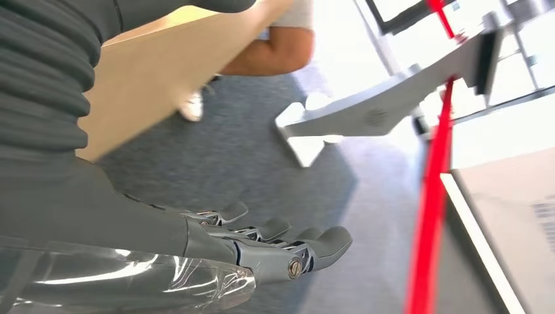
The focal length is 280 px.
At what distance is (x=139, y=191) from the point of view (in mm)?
987

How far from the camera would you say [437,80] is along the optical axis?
109.0cm
